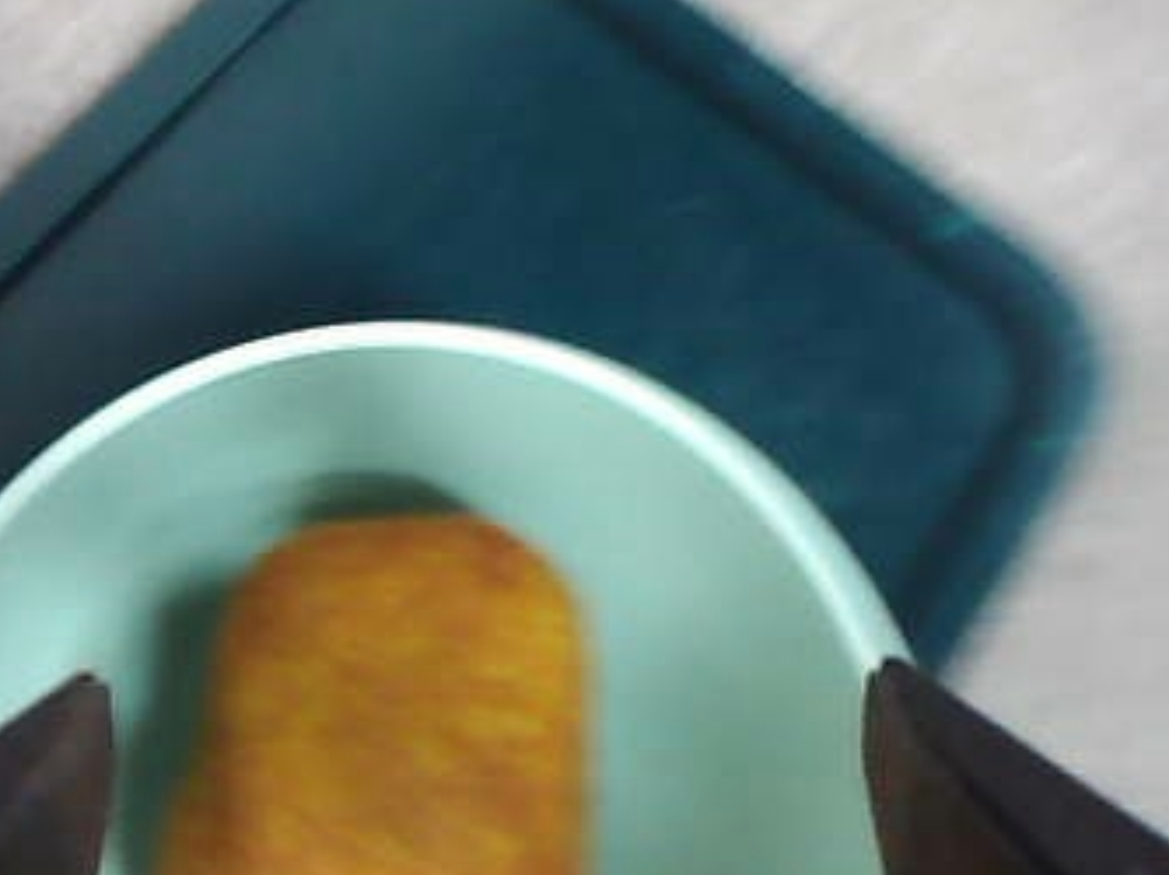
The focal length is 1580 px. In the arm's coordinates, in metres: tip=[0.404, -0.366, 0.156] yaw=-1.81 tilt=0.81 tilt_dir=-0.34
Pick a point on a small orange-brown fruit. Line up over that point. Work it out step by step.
Small orange-brown fruit: pixel (376, 796)
Spot straight below the gripper: (443, 842)
Offset right in the picture ≈ -0.008 m
Offset up in the picture ≈ 0.005 m
Picture right, in the arm's axes = (cos(yaw), sin(yaw)) = (cos(-1.81), sin(-1.81)) = (-0.237, -0.972)
Picture up, in the arm's axes = (-sin(yaw), cos(yaw)) = (0.972, -0.237)
Move = offset right × picture right + offset up × picture up = -0.008 × (-0.237, -0.972) + 0.005 × (0.972, -0.237) = (0.007, 0.007) m
Goal = tip + move = (0.404, -0.366) + (0.007, 0.007) = (0.411, -0.359) m
Length of the move = √(0.007² + 0.007²) = 0.010 m
Lined up before the move (within 0.02 m)? 0.010 < 0.02, so yes
